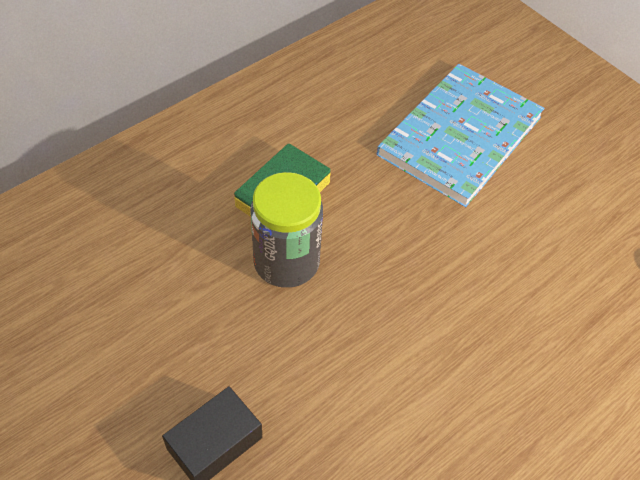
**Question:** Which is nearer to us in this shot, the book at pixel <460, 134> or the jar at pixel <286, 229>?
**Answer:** the jar

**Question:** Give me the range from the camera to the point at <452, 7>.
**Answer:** around 46.3 in

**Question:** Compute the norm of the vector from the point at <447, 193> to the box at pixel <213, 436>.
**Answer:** around 16.6 in

